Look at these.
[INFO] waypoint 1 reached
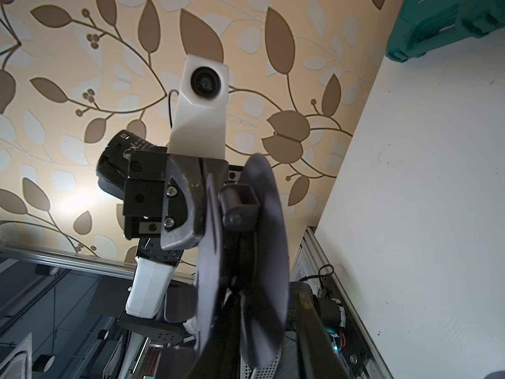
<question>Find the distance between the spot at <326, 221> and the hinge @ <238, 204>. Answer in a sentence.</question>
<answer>From the spot at <326, 221> to the hinge @ <238, 204> it is 61.1 centimetres.</answer>
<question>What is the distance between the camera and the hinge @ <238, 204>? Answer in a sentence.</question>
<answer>The distance from the camera to the hinge @ <238, 204> is 8.6 centimetres.</answer>
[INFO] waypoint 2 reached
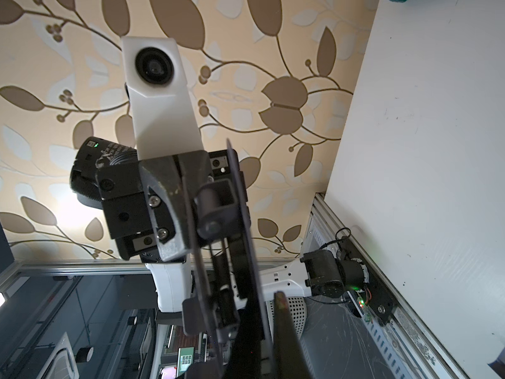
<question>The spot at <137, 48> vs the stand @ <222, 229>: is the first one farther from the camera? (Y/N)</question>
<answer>Y.</answer>
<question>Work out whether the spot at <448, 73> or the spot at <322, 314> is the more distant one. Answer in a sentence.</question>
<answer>Of the spot at <448, 73> and the spot at <322, 314>, the one sitting further away is the spot at <322, 314>.</answer>
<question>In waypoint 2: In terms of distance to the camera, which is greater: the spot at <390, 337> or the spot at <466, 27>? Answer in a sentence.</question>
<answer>Out of the spot at <390, 337> and the spot at <466, 27>, the one further from the camera is the spot at <390, 337>.</answer>
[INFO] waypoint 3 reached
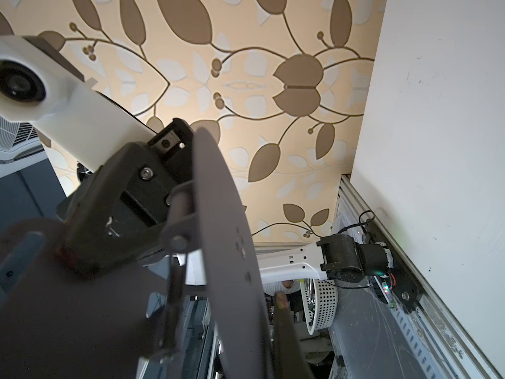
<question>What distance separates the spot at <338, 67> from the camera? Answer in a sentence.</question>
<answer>From the viewpoint of this photo, the spot at <338, 67> is 55.9 centimetres away.</answer>
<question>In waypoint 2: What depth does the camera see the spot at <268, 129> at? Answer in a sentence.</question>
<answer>Along the camera's viewing axis, the spot at <268, 129> is 64.6 centimetres out.</answer>
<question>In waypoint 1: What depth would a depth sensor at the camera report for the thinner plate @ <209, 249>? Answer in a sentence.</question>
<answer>The thinner plate @ <209, 249> appears at a camera distance of 9.8 centimetres.</answer>
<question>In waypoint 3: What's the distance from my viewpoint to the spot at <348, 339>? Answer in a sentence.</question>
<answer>In camera coordinates, the spot at <348, 339> has a depth of 67.0 centimetres.</answer>
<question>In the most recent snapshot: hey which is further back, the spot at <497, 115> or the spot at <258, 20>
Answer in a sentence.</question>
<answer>Of the pair the spot at <497, 115> and the spot at <258, 20>, the one farther out is the spot at <258, 20>.</answer>
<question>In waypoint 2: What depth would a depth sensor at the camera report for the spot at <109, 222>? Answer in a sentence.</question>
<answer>From the look of it, the spot at <109, 222> is 15.6 centimetres from the camera.</answer>
